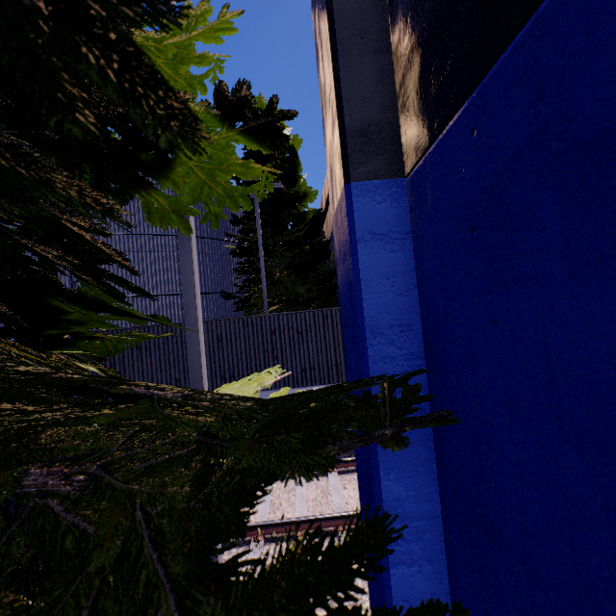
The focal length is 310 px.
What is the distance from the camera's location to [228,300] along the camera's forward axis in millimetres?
17859

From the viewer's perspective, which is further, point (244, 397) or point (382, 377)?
point (382, 377)

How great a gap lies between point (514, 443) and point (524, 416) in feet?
0.59

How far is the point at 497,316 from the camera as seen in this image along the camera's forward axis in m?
1.52

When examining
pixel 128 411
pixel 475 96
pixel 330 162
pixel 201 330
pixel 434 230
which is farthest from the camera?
pixel 201 330

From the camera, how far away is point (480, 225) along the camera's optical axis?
1.58 meters

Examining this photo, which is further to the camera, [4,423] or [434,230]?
[434,230]

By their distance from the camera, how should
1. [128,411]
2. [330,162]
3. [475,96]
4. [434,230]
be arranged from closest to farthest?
[128,411], [475,96], [434,230], [330,162]

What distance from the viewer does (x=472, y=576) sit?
202 cm

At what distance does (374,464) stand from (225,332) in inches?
312

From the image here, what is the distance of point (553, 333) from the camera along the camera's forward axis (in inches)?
46.8

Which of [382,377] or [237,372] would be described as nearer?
[382,377]

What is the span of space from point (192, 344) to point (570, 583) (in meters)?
3.78

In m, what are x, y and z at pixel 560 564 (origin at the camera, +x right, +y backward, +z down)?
(1.04, -1.26, 1.05)

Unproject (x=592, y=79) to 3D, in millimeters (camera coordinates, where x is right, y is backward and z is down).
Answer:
(882, -955, -708)

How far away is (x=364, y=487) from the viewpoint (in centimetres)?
294

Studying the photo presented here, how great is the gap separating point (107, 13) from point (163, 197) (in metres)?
2.92

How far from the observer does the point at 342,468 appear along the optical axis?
7.78 metres

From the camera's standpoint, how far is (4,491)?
808 millimetres

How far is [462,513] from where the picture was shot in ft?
6.79

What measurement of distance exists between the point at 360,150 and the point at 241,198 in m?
1.36

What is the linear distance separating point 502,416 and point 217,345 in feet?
29.6

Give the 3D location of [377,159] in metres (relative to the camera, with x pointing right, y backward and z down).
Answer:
(0.57, -2.51, -1.21)
